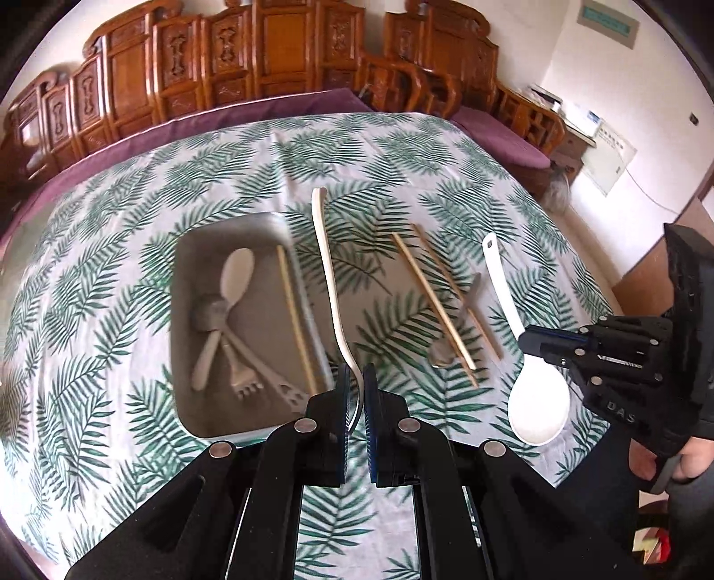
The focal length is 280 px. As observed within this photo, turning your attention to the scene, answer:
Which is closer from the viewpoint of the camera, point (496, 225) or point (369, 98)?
point (496, 225)

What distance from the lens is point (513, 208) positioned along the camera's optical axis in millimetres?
431

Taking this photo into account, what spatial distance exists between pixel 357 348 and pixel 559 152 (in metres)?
1.633

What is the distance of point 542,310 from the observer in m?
0.316

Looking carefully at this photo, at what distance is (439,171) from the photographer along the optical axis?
1.480ft

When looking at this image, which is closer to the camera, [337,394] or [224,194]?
[337,394]

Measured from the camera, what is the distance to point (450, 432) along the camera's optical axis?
8.87 inches

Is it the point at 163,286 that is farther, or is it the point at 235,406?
the point at 163,286

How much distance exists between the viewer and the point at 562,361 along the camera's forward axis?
138 mm

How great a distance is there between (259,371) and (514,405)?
0.216 metres

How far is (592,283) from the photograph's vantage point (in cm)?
37.0

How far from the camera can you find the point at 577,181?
1232mm

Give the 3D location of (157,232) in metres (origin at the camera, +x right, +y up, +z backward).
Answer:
(-0.281, 0.101, -0.304)

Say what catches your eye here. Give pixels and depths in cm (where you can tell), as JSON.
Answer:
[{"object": "tray", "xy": [187, 338], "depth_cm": 21.6}, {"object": "fork", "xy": [328, 272]}]

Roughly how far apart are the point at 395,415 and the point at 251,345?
19.4 cm

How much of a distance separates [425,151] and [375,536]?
61.6 cm

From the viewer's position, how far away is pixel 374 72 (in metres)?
0.788

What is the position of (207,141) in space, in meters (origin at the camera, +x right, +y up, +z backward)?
(-0.314, 0.344, -0.443)
